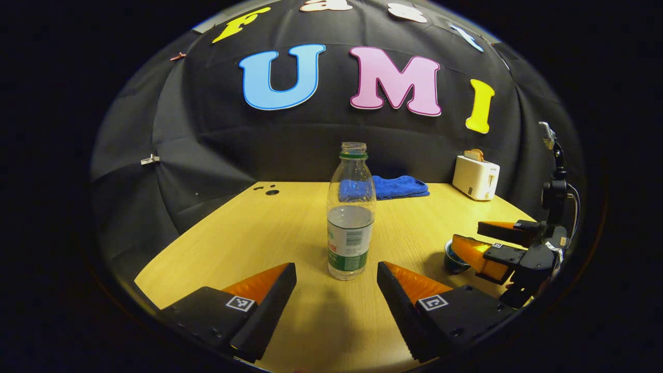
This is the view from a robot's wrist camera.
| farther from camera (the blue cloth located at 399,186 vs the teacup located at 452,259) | blue cloth |
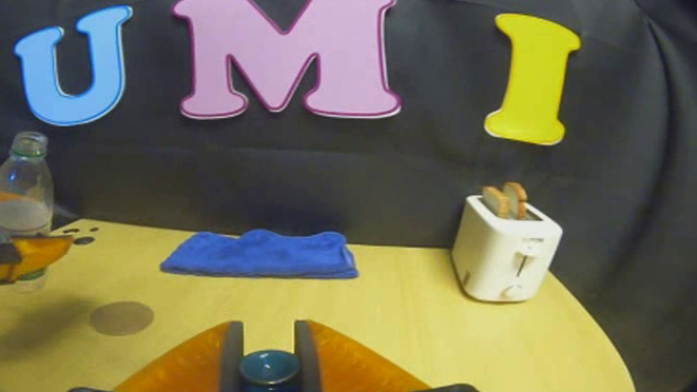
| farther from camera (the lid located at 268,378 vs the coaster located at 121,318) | coaster |
